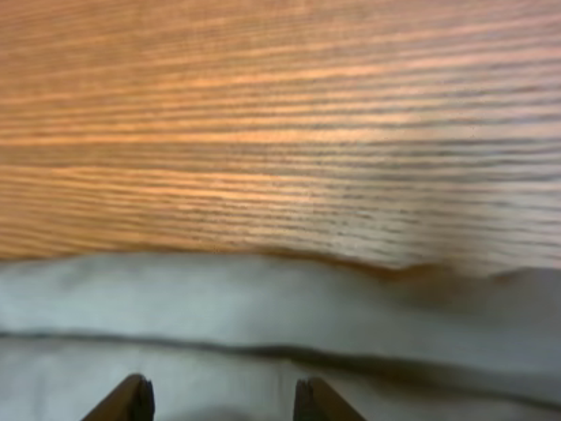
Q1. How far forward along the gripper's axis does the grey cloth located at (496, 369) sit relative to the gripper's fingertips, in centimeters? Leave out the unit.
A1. 2.6

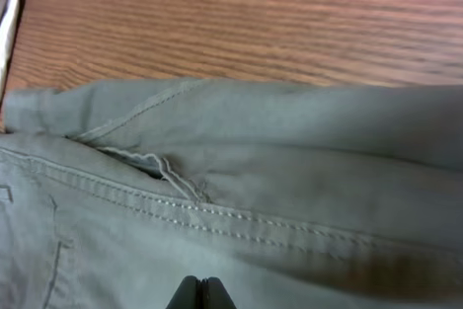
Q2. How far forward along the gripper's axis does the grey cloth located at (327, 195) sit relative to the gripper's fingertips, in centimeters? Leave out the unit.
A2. 2.5

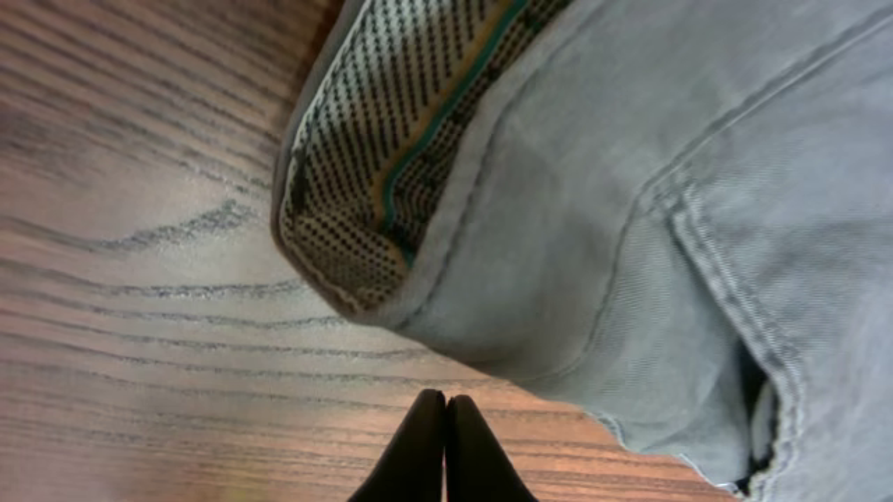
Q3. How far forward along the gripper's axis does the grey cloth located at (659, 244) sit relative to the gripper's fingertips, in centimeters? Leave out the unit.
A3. 2.0

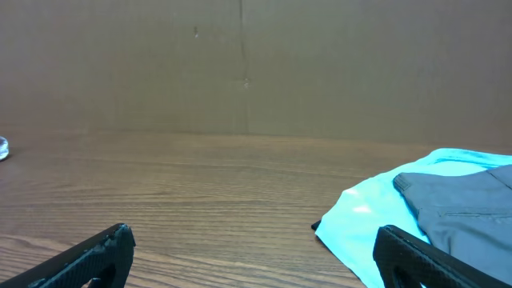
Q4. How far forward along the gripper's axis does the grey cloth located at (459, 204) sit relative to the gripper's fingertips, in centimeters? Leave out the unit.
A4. 21.0

